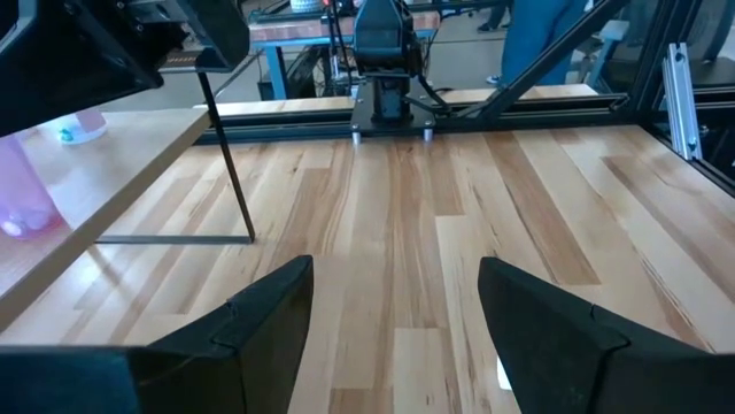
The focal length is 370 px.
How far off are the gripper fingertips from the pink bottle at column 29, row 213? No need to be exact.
18 cm.
